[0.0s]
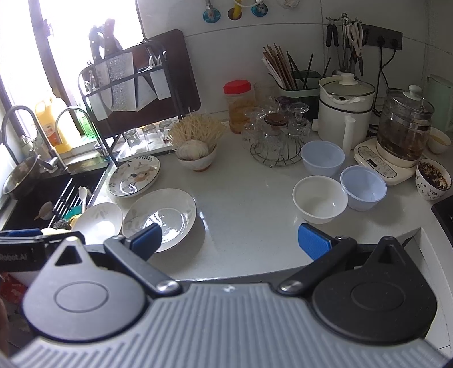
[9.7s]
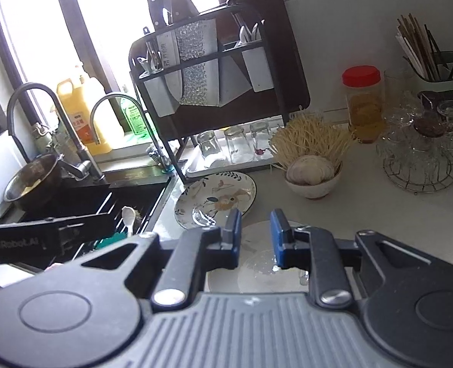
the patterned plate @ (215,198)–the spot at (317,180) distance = 24.0 cm
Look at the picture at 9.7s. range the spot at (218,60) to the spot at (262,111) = 15.1 cm
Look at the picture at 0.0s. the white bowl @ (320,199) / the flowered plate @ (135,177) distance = 53.2 cm
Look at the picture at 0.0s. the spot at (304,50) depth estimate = 59.5 cm
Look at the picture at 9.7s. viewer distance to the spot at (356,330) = 4.6 cm
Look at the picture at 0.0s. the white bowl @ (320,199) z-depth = 44.7 cm
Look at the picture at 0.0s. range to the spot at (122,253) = 7.4 cm
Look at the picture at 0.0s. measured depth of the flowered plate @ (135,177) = 62.3 cm
